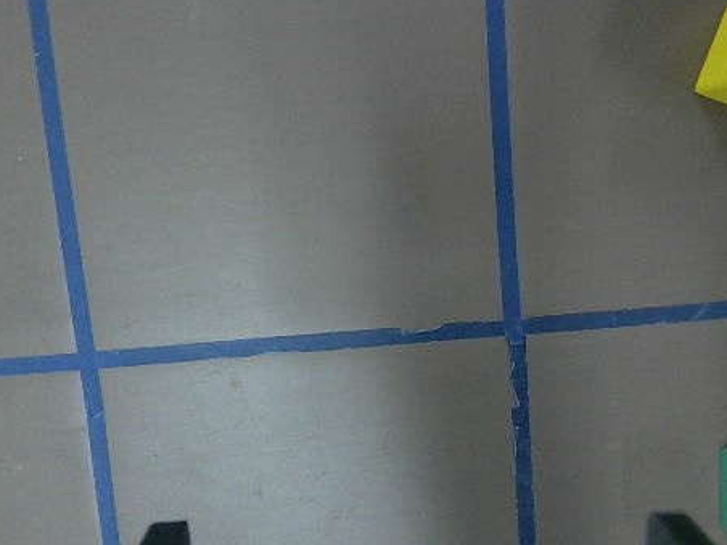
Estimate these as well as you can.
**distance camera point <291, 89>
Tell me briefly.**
Roughly 39.1 cm.

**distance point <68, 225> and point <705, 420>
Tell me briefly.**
Close to 36.6 cm.

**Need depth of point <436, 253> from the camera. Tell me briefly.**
40.4 cm.

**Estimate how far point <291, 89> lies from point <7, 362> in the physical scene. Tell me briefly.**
~21.7 cm

